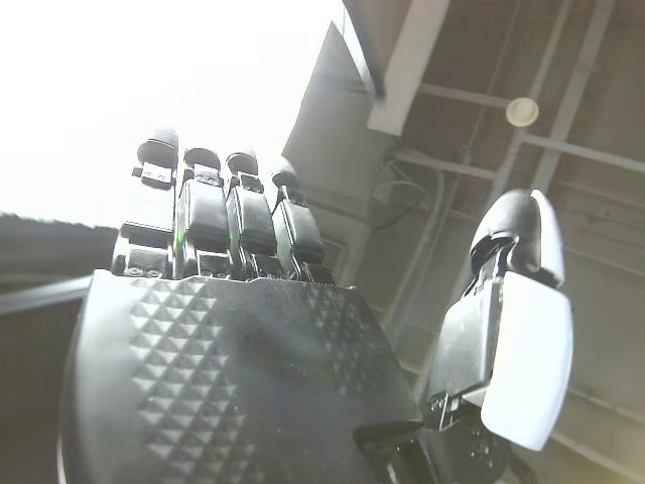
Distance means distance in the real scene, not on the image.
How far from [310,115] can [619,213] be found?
2315mm

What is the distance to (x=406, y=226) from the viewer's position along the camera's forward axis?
7.482 feet

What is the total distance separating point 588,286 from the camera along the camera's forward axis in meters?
2.397

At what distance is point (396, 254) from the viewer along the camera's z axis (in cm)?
229.2

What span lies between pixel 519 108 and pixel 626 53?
1424 millimetres

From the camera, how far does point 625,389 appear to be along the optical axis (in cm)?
224.5

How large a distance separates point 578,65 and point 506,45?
51.7 centimetres

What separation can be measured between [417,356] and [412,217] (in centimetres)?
92.8

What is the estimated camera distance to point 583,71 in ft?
6.937

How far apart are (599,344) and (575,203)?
1037 millimetres

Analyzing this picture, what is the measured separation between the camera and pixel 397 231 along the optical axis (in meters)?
2.291

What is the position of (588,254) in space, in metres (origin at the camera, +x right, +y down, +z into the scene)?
(1.866, -0.085, 2.410)

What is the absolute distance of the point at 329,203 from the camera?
2.145 meters

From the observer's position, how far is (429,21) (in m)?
1.883

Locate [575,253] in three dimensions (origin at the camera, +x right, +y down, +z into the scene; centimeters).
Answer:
(179.3, -9.3, 243.6)

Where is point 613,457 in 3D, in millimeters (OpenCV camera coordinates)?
(1911, 1302, 2199)

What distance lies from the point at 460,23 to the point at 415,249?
69.97 inches

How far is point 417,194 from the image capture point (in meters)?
2.229
